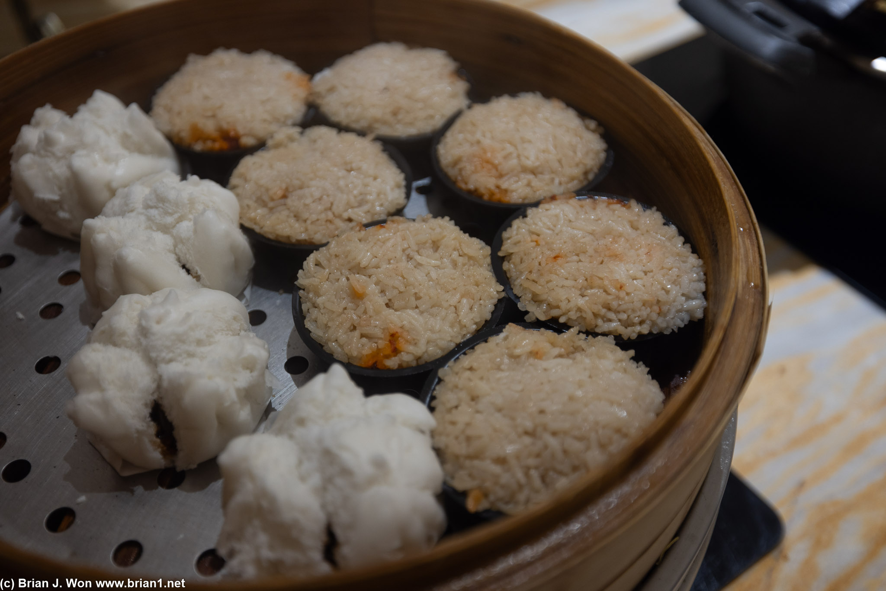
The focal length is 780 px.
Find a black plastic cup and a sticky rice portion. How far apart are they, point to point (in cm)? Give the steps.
Black plastic cup: at (376, 375), depth ~ 27.3 cm
Sticky rice portion: at (537, 413), depth ~ 24.7 cm
Difference in the image plane ~ 5.4 cm
Depth difference = 27.3 - 24.7 = 2.6 cm
Straight-line distance = sqrt(difference in the image plane**2 + depth difference**2) = sqrt(5.4**2 + 2.6**2) = 6.0 cm
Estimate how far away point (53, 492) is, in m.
0.25
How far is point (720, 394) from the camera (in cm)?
22.8
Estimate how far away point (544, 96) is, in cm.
37.5
